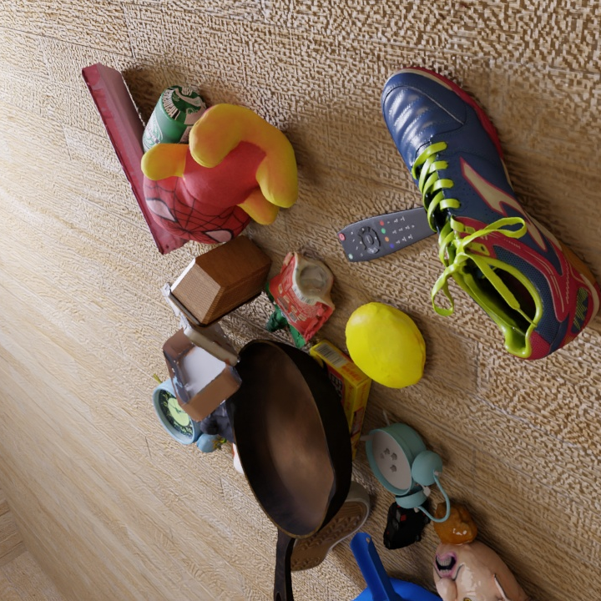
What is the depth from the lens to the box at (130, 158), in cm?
92.8
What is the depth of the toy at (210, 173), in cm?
80.0
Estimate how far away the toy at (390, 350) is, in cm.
75.3
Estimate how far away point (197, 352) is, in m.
0.900
